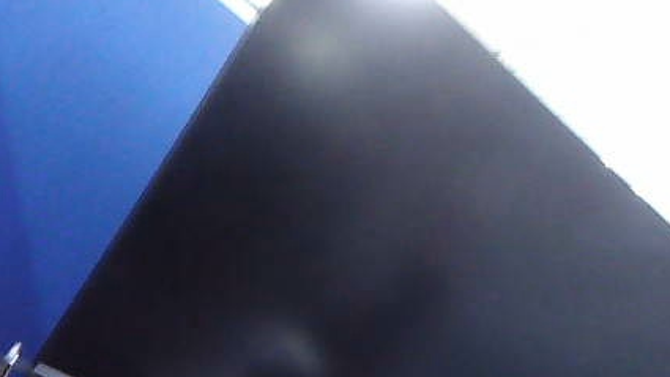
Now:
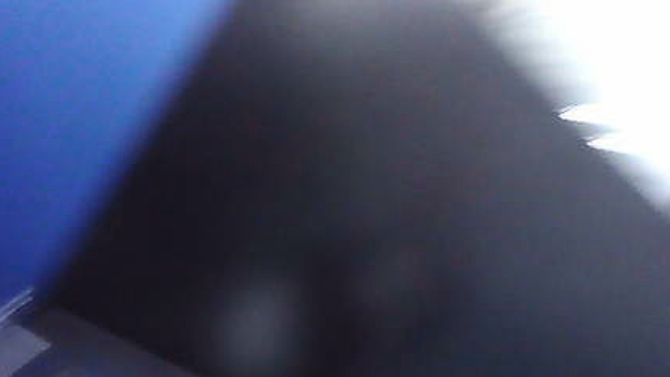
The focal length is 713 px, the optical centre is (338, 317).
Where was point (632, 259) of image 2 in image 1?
[654, 291]
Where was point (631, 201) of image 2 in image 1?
[653, 233]
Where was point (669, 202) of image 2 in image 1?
out of view
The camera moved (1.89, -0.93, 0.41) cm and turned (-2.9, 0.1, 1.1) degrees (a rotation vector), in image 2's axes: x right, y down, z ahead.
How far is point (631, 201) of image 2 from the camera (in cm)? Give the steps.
Match in image 1: (653, 233)
Lens distortion: small
Without the rotation = (653, 233) rotated by (2.9, -0.1, -1.1) degrees = (652, 190)
Parallax in x = 652 - 631 = 21 px
Pixels from centre = 652 - 338 = 314 px
Depth = (focal length * move right - pixels from centre * move ahead) / parallax = (713 * 1.89 - 314 * 0.41) / 21 = (1347.57 - 128.74) / 21 = 1218.83 / 21 = 58.0 cm
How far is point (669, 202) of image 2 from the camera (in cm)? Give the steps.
Match in image 1: out of view, so can't triangulate
Estimated depth ~ 60.3 cm
